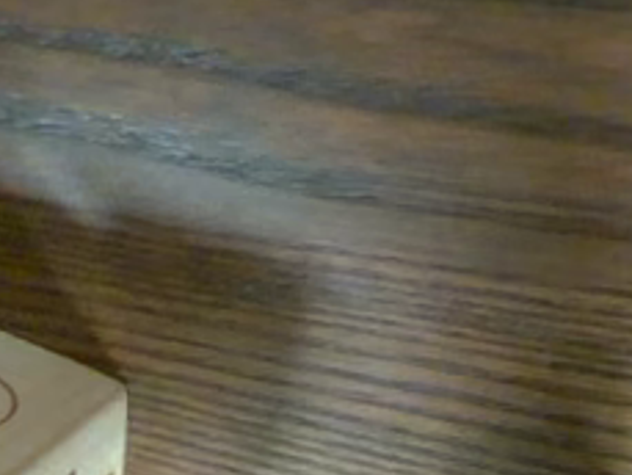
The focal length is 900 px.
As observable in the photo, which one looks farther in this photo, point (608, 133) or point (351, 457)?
point (351, 457)

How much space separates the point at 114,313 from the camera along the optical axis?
111mm

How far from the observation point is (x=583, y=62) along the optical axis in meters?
0.080

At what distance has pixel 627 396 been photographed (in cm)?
8.8

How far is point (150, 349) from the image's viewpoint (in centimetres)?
11.1

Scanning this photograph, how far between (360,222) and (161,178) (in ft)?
0.078

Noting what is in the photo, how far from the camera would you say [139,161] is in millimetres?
103

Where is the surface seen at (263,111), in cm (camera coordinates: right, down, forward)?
(-0.5, -1.3, 9.4)

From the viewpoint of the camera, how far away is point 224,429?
110 mm

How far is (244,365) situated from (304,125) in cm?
3.0

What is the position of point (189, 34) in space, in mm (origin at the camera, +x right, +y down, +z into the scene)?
(-13, -21, 95)

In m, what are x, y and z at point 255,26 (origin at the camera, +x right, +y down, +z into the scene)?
(-0.006, -0.021, 0.092)

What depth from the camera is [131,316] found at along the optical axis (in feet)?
0.362

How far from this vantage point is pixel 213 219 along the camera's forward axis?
10.1 cm

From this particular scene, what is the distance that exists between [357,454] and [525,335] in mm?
26

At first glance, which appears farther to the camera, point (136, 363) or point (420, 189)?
point (136, 363)

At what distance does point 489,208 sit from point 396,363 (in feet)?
0.069

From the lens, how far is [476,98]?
85 mm
